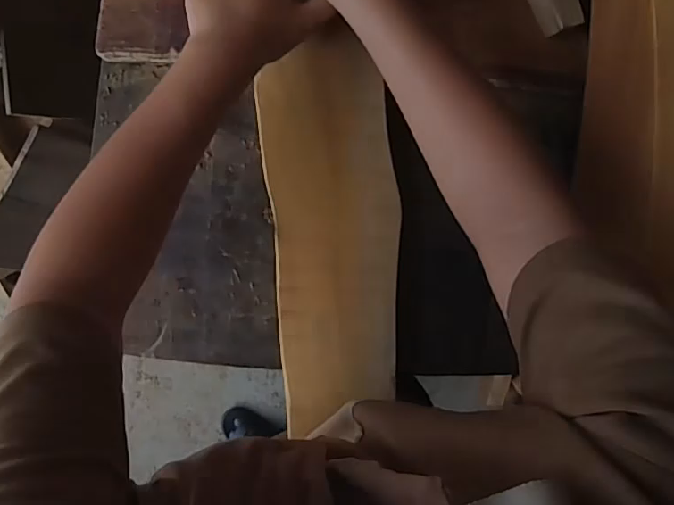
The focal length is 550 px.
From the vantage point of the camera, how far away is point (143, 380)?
125.1 centimetres

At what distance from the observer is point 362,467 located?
0.243 meters

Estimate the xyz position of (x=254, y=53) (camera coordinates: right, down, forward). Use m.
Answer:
(-0.054, -0.133, 0.348)

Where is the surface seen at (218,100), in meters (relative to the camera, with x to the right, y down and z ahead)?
(-0.076, -0.098, 0.339)

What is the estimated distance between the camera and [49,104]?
2.403 feet

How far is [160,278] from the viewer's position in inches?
18.77

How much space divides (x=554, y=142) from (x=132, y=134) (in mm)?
373

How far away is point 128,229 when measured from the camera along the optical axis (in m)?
0.303

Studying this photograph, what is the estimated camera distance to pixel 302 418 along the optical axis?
49.9 cm

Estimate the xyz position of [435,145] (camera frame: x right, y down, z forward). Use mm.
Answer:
(67, -70, 360)

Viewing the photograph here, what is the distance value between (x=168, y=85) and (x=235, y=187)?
6.07 inches

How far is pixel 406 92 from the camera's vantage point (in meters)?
0.357

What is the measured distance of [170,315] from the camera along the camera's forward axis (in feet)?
1.576

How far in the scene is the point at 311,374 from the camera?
493 mm
